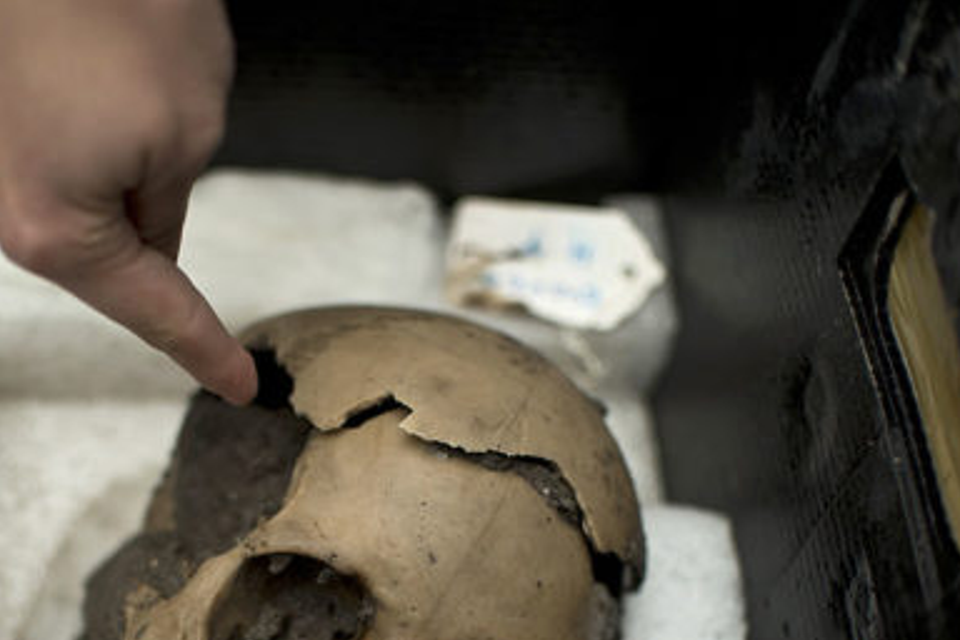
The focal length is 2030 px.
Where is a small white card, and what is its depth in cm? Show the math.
Position in the image: (551, 261)
Endpoints: (448, 246), (663, 278)
Span in the image = √((663 − 448)² + (278 − 246)²) = 217 px
Real span ≈ 6.7 cm
Depth = focal length × real span ÷ span in the image = 2030 × 6.7 ÷ 217 = 62.7 cm
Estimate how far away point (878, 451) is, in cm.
47.0
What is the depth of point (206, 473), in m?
0.535
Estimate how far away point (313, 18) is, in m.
0.585
